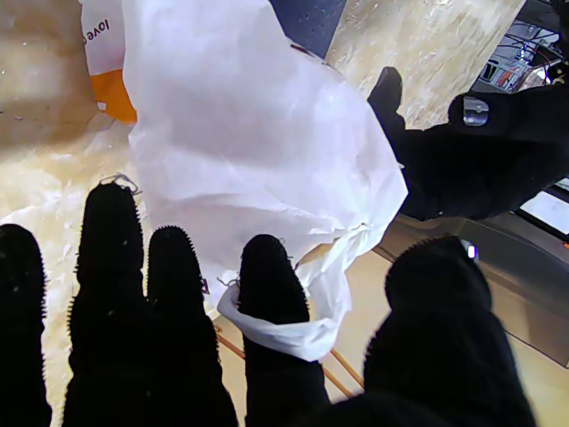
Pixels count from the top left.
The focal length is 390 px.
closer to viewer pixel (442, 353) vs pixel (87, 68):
pixel (442, 353)
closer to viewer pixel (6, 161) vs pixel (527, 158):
pixel (6, 161)
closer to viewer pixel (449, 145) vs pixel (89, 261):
pixel (89, 261)
